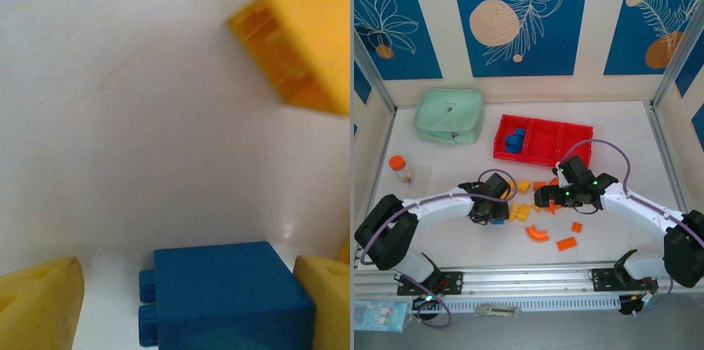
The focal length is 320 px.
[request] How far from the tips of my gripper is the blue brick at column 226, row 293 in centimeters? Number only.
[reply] 1.6
